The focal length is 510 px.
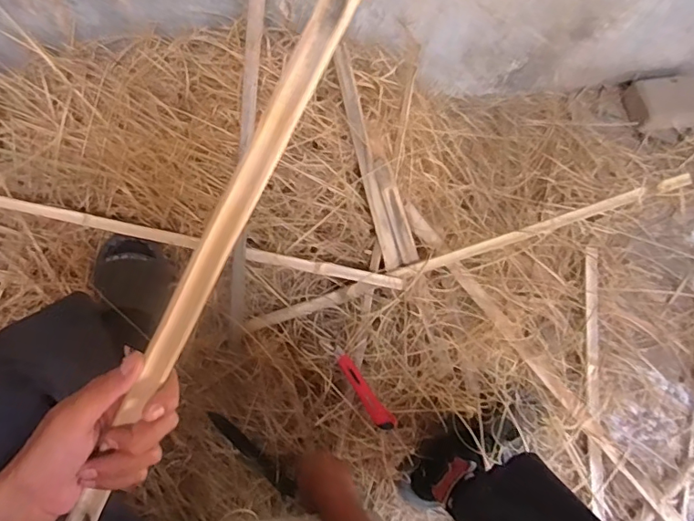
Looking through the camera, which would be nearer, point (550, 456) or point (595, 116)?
point (550, 456)

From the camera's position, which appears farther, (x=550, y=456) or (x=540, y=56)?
(x=540, y=56)

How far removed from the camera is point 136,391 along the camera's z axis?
35.3cm

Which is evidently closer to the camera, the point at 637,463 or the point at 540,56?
the point at 637,463

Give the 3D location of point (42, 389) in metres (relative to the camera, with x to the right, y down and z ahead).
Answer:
(-0.254, 0.107, 0.393)

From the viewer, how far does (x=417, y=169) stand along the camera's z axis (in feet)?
3.174

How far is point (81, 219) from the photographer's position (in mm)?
805

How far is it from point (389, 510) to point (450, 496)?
0.167 meters

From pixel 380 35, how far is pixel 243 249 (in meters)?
0.467

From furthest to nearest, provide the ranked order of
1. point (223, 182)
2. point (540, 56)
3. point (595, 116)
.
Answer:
point (595, 116)
point (540, 56)
point (223, 182)

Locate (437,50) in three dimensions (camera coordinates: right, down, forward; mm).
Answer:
(172, -419, 1044)

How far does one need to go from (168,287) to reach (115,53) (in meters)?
0.418

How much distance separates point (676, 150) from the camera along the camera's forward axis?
1.240 meters

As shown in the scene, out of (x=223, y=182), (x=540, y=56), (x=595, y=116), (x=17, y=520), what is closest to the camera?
(x=17, y=520)

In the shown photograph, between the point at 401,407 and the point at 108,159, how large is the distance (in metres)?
0.663

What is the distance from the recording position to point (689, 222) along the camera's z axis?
46.66 inches

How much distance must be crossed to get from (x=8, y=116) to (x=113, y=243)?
29.4cm

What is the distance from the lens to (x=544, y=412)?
0.913m

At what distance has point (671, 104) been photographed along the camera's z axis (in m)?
1.224

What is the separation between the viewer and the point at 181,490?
32.03 inches

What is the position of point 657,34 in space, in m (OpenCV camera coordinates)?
(0.620, -0.460, 1.119)

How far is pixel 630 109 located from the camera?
1237 mm

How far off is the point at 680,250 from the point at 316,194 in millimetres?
802
